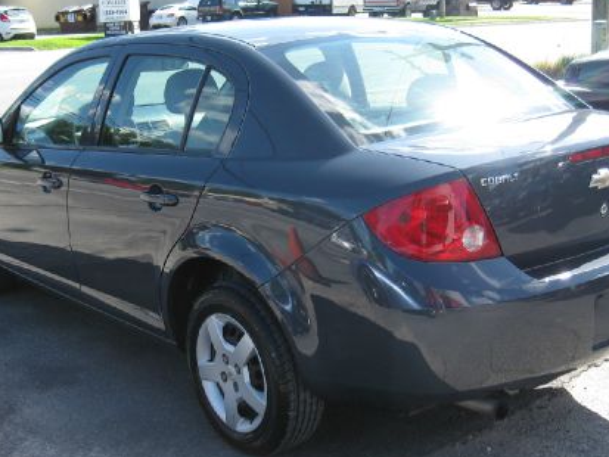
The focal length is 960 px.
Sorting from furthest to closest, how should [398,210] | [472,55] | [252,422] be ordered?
[472,55]
[252,422]
[398,210]

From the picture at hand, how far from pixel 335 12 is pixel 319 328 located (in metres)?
46.3

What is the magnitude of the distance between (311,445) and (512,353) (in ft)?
3.36

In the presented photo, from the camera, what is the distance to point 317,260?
3.34m

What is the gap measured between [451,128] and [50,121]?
2.25m

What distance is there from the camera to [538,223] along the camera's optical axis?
3409 millimetres

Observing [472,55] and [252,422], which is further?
[472,55]

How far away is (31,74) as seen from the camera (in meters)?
22.4

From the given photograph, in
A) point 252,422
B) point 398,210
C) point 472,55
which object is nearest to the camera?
point 398,210

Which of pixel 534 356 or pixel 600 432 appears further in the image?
pixel 600 432

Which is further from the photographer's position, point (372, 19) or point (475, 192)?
point (372, 19)

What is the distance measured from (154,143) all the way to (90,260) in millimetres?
712

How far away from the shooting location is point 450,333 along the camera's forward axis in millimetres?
3177

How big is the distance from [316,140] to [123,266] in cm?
124

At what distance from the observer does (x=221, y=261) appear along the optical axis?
3708mm

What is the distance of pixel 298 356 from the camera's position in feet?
11.3

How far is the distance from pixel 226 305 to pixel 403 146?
2.96ft

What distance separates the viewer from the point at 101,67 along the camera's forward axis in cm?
472

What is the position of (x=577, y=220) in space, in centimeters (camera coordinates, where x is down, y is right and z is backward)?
(-3, 99, -353)

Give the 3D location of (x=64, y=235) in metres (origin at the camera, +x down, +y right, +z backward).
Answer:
(0.03, -1.19, -4.71)

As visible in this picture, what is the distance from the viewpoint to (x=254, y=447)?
3763 millimetres

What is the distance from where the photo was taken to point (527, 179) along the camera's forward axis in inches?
133

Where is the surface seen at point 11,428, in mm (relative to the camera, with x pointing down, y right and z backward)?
(877, -1287, -4175)
